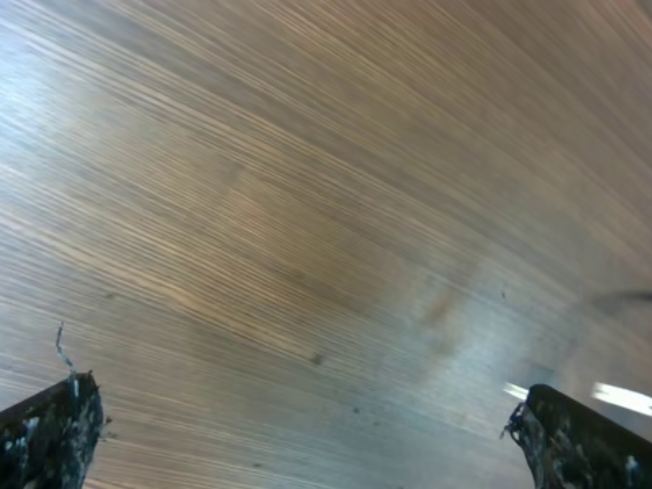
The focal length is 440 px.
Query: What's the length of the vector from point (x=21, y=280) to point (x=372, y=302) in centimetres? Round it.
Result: 23 cm
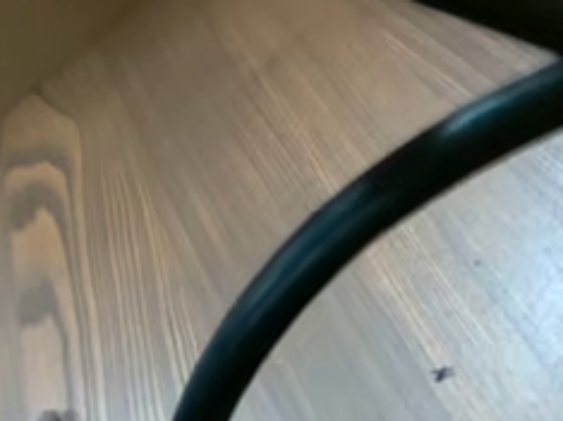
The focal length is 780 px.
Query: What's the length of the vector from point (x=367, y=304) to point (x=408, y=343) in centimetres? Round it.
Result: 4 cm
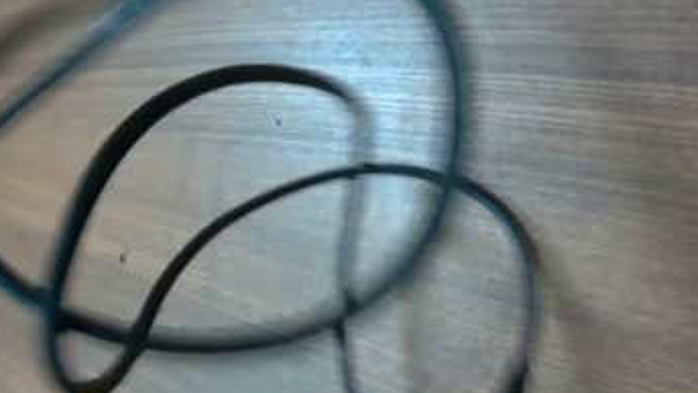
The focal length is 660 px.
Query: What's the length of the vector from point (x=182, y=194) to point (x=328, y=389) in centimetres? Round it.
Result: 16 cm
